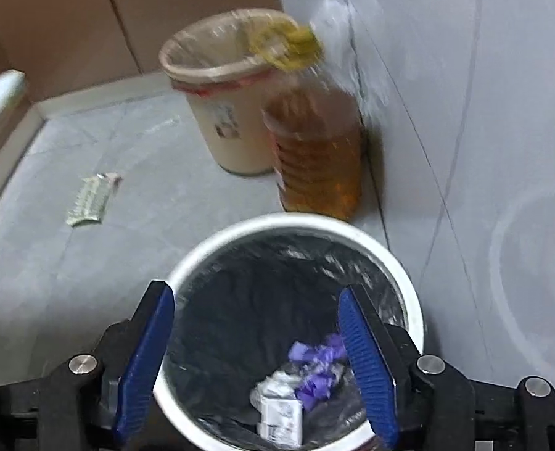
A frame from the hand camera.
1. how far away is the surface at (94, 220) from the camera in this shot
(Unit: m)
0.809 m
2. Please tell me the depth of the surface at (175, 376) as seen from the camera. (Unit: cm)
32.3 cm
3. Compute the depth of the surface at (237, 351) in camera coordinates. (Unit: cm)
45.2 cm
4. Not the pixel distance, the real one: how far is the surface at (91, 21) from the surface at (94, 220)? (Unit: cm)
58.2 cm
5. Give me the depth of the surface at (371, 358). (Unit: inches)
3.5 in
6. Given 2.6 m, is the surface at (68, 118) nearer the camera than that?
Yep
